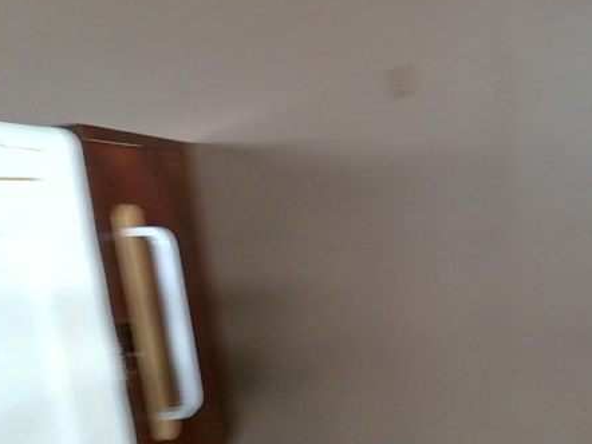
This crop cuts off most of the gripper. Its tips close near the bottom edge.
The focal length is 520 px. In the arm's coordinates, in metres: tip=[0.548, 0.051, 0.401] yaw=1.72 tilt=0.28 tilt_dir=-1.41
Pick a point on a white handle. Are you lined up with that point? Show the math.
White handle: at (162, 241)
Going straight down, the gripper lands at: (359, 255)
Offset right in the picture ~ -0.165 m
Offset up in the picture ~ 0.026 m
Picture right, in the arm's axes = (cos(yaw), sin(yaw)) = (cos(1.72), sin(1.72)) = (-0.149, 0.989)
Picture up, in the arm's axes = (-sin(yaw), cos(yaw)) = (-0.989, -0.149)
Move = offset right * picture right + offset up * picture up = -0.165 * (-0.149, 0.989) + 0.026 * (-0.989, -0.149) = (-0.001, -0.167) m
Target = tip + move = (0.548, 0.051) + (-0.001, -0.167) = (0.547, -0.116) m
Length of the move = sqrt((-0.001)**2 + (-0.167)**2) = 0.167 m
Lined up (within 0.02 m)? 0.167 >= 0.02, so no
